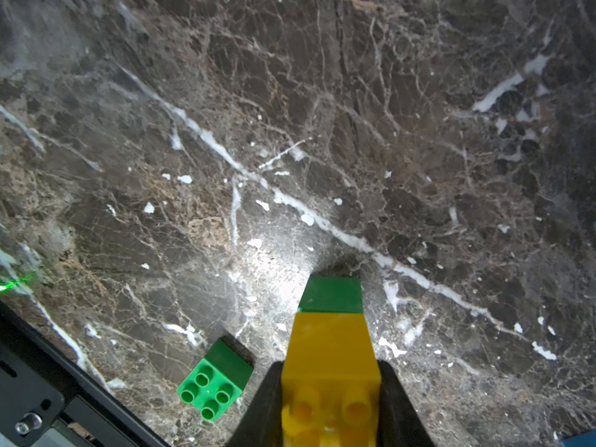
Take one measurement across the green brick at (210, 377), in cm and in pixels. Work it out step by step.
Real span: about 3.2 cm
Opposite edges: (196, 365), (236, 399)
Span in the image = sqrt((236 - 196)^2 + (399 - 365)^2) = 52 px
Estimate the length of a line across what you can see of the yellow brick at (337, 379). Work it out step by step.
Real span: about 3.1 cm
Opposite edges: (281, 379), (380, 379)
Span in the image = 380 - 281 = 99 px
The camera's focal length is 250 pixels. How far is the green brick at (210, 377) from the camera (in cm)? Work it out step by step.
Depth = focal length * real span / span in the image = 250 * 3.2 / 52 = 15.4 cm
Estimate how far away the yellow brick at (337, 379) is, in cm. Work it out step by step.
Depth = focal length * real span / span in the image = 250 * 3.1 / 99 = 7.8 cm
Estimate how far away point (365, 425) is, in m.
0.076
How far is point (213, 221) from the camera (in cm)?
15.5
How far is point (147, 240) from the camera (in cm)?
16.1
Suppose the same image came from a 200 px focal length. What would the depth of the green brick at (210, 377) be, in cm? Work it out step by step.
Depth = focal length * real span / span in the image = 200 * 3.2 / 52 = 12.3 cm
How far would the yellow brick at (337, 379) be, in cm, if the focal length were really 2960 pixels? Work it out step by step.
Depth = focal length * real span / span in the image = 2960 * 3.1 / 99 = 92.7 cm
